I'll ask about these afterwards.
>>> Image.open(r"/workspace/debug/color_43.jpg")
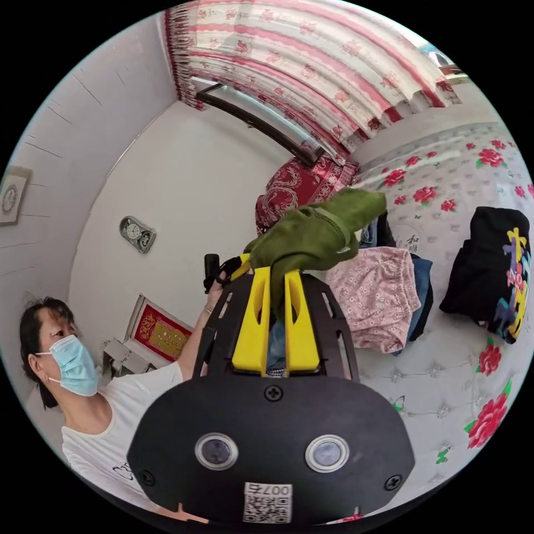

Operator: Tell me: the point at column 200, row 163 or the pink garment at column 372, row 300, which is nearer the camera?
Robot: pink garment at column 372, row 300
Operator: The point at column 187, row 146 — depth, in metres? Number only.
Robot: 1.59
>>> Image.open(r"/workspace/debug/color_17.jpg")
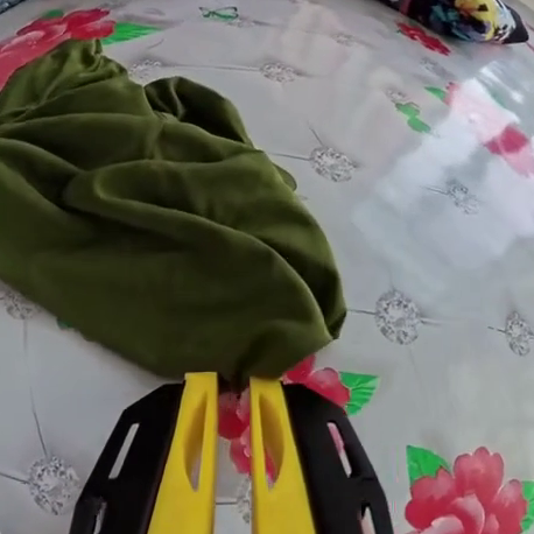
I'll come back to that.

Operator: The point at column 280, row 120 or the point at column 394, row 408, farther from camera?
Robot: point at column 280, row 120
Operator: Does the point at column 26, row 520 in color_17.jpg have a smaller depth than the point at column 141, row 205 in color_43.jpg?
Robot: yes
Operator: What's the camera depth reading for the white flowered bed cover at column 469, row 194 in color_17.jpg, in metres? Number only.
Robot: 0.32
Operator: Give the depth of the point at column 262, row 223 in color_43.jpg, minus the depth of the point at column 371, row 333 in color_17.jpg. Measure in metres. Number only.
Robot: 1.72
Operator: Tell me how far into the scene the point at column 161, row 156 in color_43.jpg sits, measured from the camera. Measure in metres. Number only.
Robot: 1.51
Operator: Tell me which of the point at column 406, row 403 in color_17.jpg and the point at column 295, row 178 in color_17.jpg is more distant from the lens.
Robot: point at column 295, row 178 in color_17.jpg
